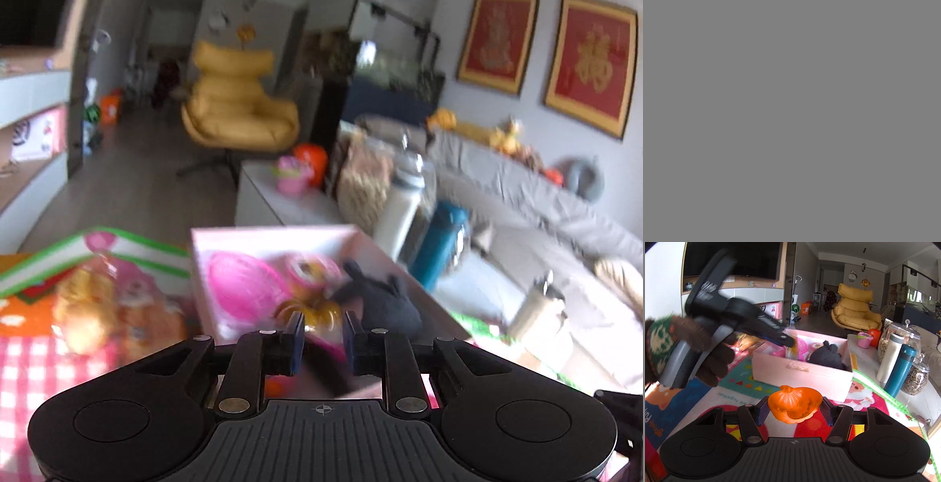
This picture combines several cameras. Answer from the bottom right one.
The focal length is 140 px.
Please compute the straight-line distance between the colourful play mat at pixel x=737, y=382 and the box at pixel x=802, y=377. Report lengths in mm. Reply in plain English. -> About 143 mm, straight-line.
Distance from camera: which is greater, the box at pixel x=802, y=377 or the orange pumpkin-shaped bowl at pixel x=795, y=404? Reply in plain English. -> The box is further away.
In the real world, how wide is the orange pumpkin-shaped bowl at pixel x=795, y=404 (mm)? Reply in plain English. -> About 47 mm across.
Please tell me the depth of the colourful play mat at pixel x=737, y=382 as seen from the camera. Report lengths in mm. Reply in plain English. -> 282 mm from the camera.
